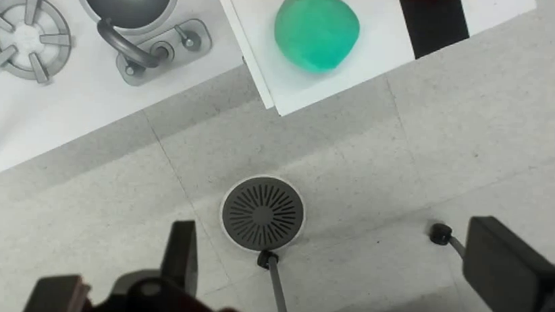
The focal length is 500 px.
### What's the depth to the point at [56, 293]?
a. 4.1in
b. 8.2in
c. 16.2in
a. 4.1in

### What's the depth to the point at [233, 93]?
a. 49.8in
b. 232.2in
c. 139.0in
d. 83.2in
a. 49.8in

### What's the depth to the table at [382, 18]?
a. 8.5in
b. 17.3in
b. 17.3in

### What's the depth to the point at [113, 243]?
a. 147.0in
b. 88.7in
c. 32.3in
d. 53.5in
d. 53.5in

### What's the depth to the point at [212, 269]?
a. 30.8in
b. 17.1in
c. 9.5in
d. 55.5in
d. 55.5in

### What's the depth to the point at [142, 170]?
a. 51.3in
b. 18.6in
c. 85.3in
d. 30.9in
a. 51.3in

